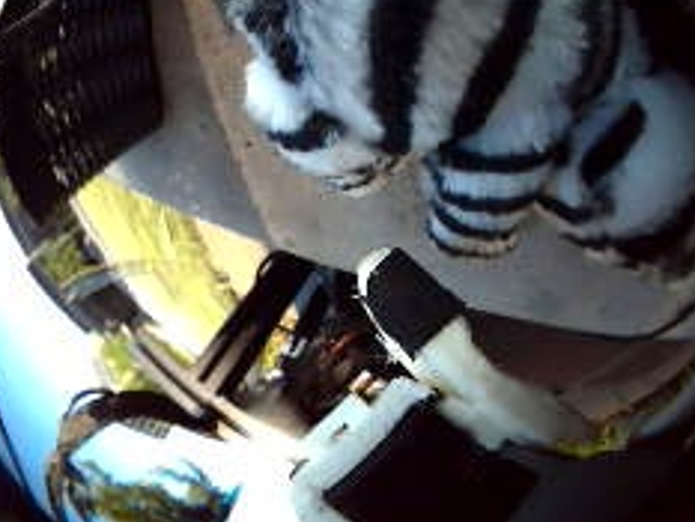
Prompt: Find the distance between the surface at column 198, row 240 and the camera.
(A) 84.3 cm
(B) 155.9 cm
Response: (B) 155.9 cm

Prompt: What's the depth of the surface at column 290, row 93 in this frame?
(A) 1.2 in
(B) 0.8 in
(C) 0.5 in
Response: (A) 1.2 in

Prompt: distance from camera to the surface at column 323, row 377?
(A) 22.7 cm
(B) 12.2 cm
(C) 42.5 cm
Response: (C) 42.5 cm

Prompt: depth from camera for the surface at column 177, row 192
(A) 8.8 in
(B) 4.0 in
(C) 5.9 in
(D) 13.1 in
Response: (A) 8.8 in

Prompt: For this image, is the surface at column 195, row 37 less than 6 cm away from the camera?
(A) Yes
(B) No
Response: (B) No

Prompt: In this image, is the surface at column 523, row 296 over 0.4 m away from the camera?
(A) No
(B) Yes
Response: (A) No

